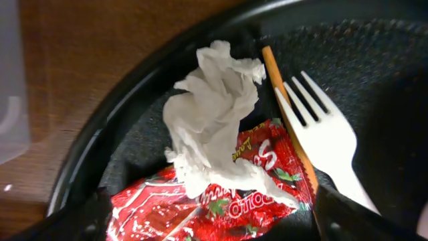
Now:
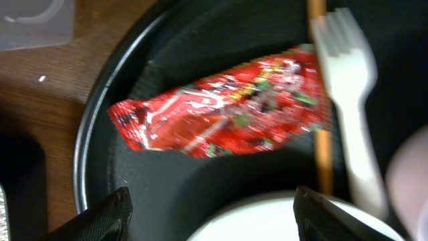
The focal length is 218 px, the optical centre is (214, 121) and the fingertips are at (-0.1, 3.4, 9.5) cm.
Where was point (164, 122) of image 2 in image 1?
[133, 215]
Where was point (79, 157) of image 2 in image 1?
out of view
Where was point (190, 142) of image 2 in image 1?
[165, 235]
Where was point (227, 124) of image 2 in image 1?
[201, 213]
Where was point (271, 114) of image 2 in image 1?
[249, 196]
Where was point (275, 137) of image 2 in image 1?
[258, 222]
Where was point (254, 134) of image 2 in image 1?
[234, 222]
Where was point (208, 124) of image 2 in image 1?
[181, 213]
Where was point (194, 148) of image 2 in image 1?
out of view
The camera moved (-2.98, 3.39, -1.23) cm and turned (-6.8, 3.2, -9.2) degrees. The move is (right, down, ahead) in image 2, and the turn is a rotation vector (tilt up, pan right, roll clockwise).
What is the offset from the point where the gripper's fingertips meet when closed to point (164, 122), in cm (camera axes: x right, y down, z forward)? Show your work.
In image 1: (133, 215)
Lens distortion: small
Without the rotation = (133, 215) rotated by (6.8, -3.2, 9.2) degrees = (111, 173)
Shift in x = 111 - 164 = -53 px
Pixels from centre = 111 - 214 = -103 px
Depth = (focal length · move right - pixels from centre · move ahead) / shift = (218 · (-2.98) - (-103) · (-1.23)) / (-53) = (-649.64 - 126.69) / (-53) = -776.33 / (-53) = 14.6 cm
Right of the camera = (x - centre x) · depth / focal length = (164 - 214) · 14.6 / 218 = -3.3 cm
Down from the camera = (y - centre y) · depth / focal length = (122 - 121) · 14.6 / 218 = 0.1 cm
Offset = (right, down, depth) - fingertips = (-3.3, 0.1, 14.6) - (-0.1, 3.4, 9.5) = (-3.2, -3.3, 5.1) cm
Is that point where the fingertips would close? no
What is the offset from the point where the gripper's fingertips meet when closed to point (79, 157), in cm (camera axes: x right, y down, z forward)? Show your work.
In image 1: out of view, so can't triangulate
Depth ≈ 14.6 cm
Right of the camera ≈ -9.2 cm
Down from the camera ≈ 2.5 cm
Offset = (right, down, depth) - fingertips = (-9.2, 2.5, 14.6) - (-0.1, 3.4, 9.5) = (-9.1, -0.9, 5.1) cm
Is that point where the fingertips would close? no
